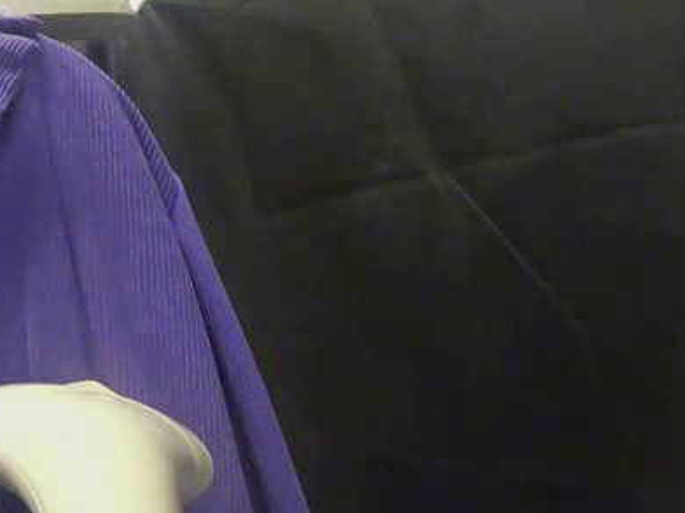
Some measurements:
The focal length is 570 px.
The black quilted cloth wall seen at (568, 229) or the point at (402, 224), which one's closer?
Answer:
the black quilted cloth wall seen at (568, 229)
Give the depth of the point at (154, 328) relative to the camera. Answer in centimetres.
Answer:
~24.9 cm
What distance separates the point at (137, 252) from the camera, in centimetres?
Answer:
~25.5 cm
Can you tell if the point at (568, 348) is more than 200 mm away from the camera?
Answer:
yep
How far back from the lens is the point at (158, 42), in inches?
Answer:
~42.0 in
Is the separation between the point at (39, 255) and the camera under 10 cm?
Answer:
nope
